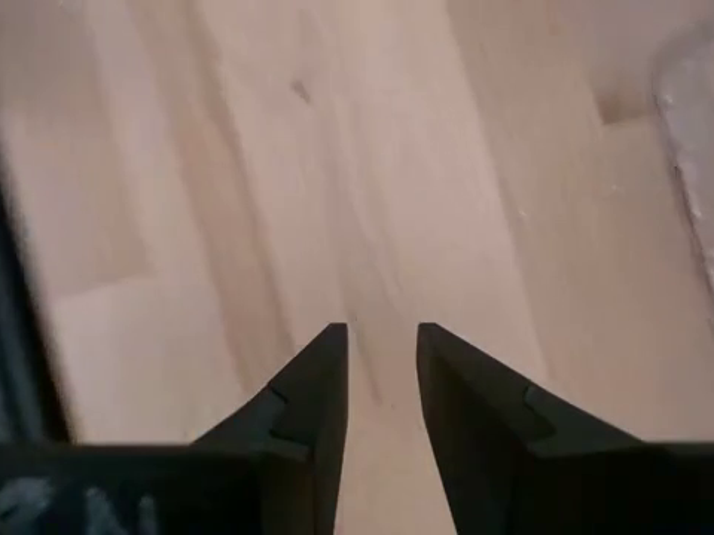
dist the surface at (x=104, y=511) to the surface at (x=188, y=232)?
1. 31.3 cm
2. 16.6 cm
2. 16.6 cm

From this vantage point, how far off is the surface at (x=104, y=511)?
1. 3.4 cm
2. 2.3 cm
1. 3.4 cm

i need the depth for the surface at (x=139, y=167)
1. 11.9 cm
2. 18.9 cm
2. 18.9 cm

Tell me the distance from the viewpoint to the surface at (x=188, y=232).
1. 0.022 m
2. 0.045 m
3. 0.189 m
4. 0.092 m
3. 0.189 m

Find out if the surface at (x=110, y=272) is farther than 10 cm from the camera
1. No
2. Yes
2. Yes

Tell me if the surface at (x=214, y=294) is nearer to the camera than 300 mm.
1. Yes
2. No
1. Yes

